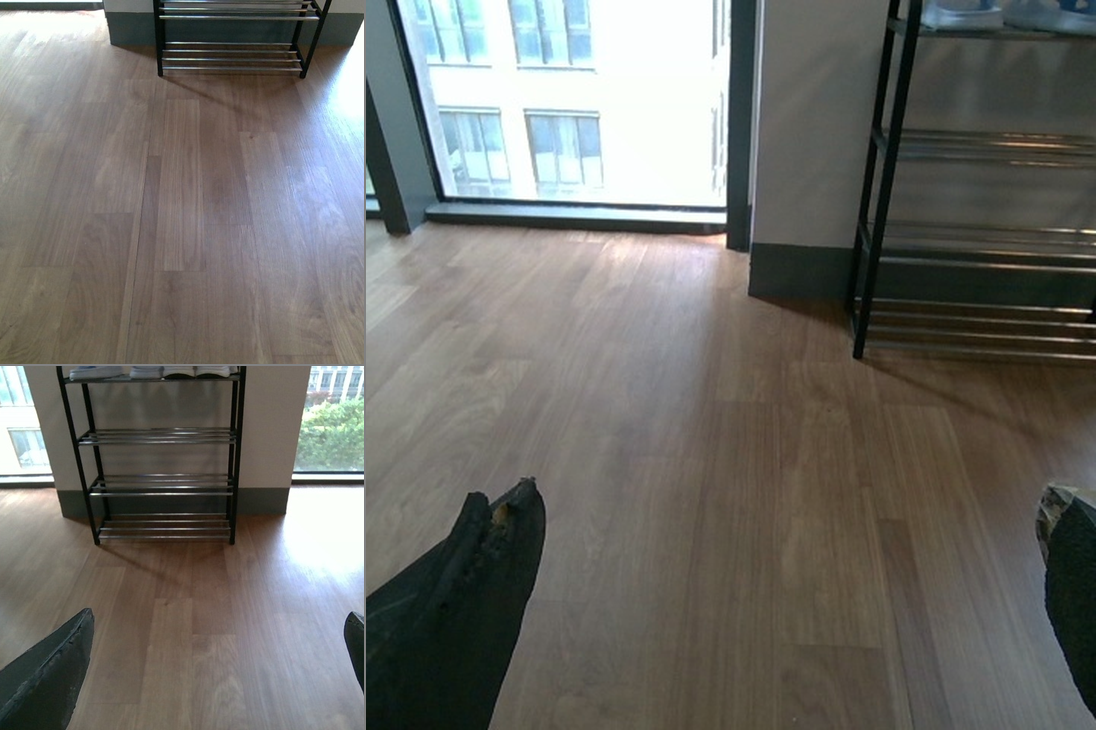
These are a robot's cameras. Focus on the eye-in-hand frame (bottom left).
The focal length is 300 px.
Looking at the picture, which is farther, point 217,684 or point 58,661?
point 217,684

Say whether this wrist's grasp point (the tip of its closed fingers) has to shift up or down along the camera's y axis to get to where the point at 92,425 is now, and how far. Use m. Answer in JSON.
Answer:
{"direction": "up", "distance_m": 0.446}

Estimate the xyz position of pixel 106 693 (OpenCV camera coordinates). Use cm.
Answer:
(-15.5, 29.9, 62.2)

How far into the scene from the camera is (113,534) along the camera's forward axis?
3.789 feet

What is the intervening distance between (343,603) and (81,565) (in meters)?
0.79

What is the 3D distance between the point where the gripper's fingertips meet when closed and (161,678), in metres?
0.60

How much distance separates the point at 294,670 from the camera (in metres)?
0.65

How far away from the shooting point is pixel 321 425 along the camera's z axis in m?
1.40

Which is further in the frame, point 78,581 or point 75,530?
point 75,530

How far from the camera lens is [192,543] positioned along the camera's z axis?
1088 mm

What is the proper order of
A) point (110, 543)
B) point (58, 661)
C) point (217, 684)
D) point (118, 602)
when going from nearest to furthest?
point (58, 661)
point (217, 684)
point (118, 602)
point (110, 543)

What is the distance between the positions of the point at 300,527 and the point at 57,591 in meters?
0.88

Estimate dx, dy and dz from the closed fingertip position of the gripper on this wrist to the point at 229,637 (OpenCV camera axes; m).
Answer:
(0.103, 0.195, 0.627)

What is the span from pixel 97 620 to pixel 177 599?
0.22 meters

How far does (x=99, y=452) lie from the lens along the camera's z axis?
114.1cm

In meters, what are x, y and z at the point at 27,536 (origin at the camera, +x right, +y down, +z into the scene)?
(-0.579, -0.044, 1.156)

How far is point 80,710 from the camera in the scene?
595mm

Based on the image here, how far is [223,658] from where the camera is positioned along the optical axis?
679 mm

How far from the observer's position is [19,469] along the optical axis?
4.970ft

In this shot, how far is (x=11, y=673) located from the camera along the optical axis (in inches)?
2.77

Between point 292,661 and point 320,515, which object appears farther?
point 320,515

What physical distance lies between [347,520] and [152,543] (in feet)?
2.58

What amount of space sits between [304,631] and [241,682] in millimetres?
219

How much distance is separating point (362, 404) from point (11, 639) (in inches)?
64.43

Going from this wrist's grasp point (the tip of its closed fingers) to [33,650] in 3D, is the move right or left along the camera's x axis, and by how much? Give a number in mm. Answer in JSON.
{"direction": "left", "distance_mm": 50}

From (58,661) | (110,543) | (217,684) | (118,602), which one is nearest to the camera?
(58,661)

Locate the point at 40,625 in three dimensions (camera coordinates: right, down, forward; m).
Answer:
(-0.359, 0.198, 0.777)
